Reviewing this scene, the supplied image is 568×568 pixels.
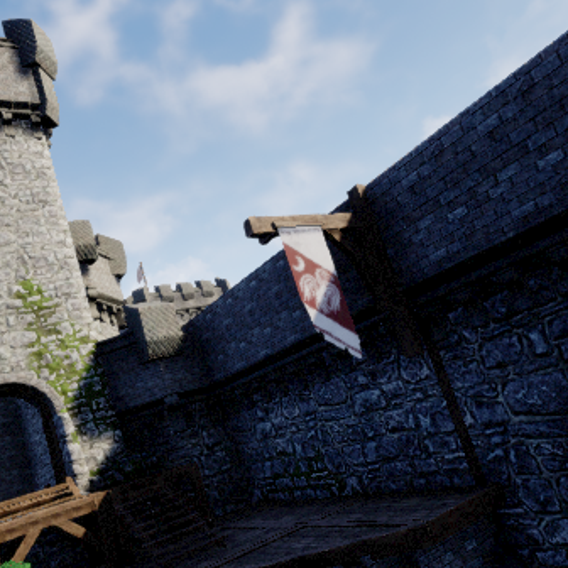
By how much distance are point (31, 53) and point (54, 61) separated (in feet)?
4.04

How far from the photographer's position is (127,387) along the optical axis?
18.2 m

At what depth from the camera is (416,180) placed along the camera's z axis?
1163 centimetres

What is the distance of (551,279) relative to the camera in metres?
10.2

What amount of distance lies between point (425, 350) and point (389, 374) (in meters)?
1.25

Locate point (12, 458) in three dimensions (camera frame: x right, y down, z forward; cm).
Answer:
(-1191, 770, 2222)

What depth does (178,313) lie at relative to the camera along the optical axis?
57.2 m

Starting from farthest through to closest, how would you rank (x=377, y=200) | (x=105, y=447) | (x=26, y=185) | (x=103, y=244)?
(x=103, y=244)
(x=26, y=185)
(x=105, y=447)
(x=377, y=200)

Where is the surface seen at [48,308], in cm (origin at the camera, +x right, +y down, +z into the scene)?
(-814, 89, 1804)

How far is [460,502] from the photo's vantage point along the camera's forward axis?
10.3 m

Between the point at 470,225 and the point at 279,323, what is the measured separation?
6.44 m

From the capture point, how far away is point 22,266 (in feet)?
59.4

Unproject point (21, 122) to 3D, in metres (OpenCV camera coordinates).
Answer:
(-9.85, -5.94, 20.17)

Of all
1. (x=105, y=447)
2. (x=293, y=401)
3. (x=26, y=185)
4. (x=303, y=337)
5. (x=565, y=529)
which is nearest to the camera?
(x=565, y=529)

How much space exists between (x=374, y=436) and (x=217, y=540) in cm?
470

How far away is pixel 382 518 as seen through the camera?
10972 millimetres

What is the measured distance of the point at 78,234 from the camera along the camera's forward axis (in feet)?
77.5

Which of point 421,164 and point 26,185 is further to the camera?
point 26,185

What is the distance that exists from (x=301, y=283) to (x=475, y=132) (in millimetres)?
4195

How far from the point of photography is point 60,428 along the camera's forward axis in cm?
1669

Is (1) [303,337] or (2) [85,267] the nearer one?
(1) [303,337]

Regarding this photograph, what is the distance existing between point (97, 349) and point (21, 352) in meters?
2.56
